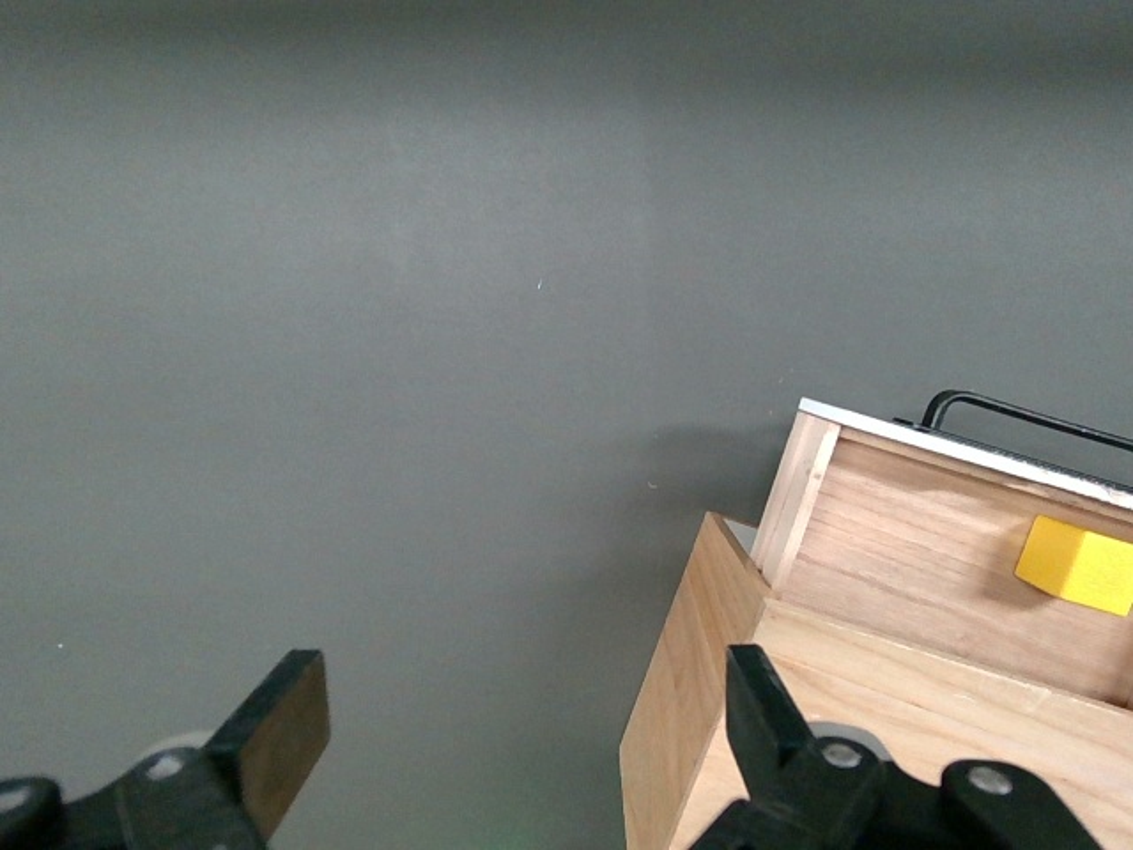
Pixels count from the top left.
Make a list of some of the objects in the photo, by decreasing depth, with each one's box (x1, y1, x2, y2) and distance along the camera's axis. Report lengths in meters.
1. wooden drawer box: [621, 400, 1133, 850]; 0.509 m
2. yellow block: [1014, 515, 1133, 616]; 0.471 m

